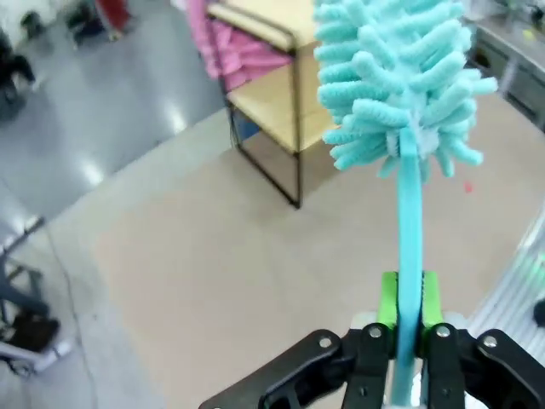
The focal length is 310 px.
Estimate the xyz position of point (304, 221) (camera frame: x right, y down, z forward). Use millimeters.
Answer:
(50, 1, 599)

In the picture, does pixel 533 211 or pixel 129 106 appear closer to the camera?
pixel 533 211

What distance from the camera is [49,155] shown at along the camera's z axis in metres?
1.597

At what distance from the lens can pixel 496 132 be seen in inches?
29.71

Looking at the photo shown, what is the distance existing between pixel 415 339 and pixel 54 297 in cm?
189.8

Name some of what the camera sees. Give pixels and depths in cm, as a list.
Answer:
- shaggy teal duster (395, 77): 11.5 cm

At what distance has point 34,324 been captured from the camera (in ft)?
3.975

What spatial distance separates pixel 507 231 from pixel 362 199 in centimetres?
39.2

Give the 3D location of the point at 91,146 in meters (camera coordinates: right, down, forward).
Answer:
(-1.248, -0.496, 1.750)

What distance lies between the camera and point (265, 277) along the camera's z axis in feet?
1.738

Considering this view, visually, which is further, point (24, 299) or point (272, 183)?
point (24, 299)

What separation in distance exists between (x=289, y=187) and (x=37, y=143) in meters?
1.851

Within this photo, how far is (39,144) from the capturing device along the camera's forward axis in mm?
1523

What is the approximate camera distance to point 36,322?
1.222m

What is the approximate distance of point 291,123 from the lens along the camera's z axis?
1.665 ft

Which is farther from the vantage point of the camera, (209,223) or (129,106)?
(129,106)

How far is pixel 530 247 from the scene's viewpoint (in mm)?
596

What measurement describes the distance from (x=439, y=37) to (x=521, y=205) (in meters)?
0.796
